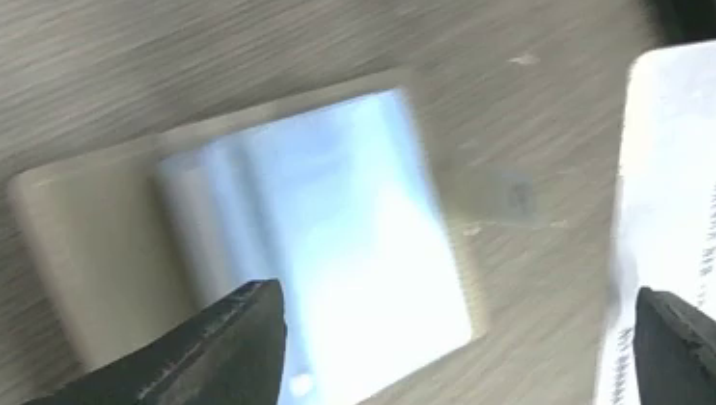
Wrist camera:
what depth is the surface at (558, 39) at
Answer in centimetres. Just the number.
35.4
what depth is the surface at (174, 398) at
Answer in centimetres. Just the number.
9.8
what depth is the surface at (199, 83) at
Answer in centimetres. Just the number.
26.3
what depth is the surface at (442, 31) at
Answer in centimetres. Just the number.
31.8
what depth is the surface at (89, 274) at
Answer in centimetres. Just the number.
24.3
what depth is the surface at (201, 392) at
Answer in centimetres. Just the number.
10.7
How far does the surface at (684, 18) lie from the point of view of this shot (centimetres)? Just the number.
38.3
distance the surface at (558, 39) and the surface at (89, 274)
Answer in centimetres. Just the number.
21.6
